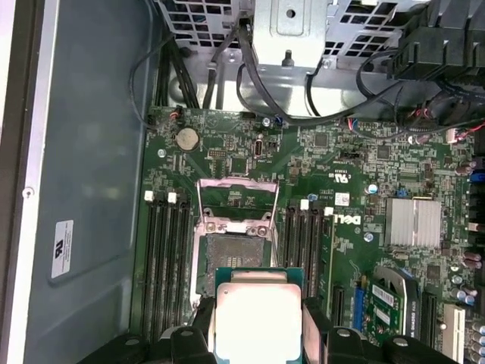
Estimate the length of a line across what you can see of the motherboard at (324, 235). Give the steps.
Real size ≈ 30.2 cm
Opposite edges: (138, 222), (468, 245)
Apparent size = √((468 − 138)² + (245 − 222)²) = 331 px
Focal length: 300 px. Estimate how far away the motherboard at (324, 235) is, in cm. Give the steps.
Distance = focal length × real size / apparent size = 300 × 30.2 / 331 = 27.4 cm
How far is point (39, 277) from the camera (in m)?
0.147
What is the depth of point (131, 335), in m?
0.105
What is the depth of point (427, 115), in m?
0.271
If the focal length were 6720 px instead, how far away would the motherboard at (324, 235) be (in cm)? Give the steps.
Distance = focal length × real size / apparent size = 6720 × 30.2 / 331 = 613.1 cm
